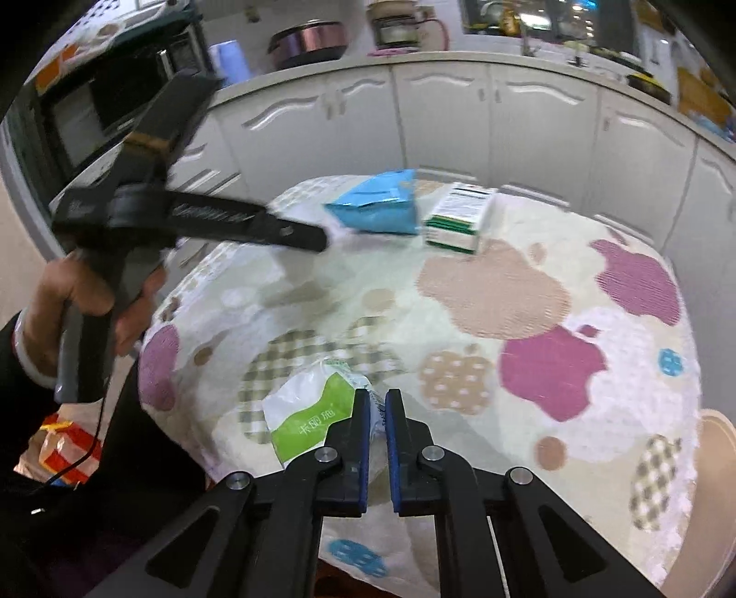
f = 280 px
If you measured straight from the surface at (370, 330) to the pouch at (377, 207) with a ruler, what would you get?
=> Approximately 4.8 inches.
Please report the distance between the lens and the pouch at (377, 207).
=> Approximately 9.9 inches.
Which is closer: the surface at (370, 330), the surface at (455, 248)?
=> The surface at (370, 330).
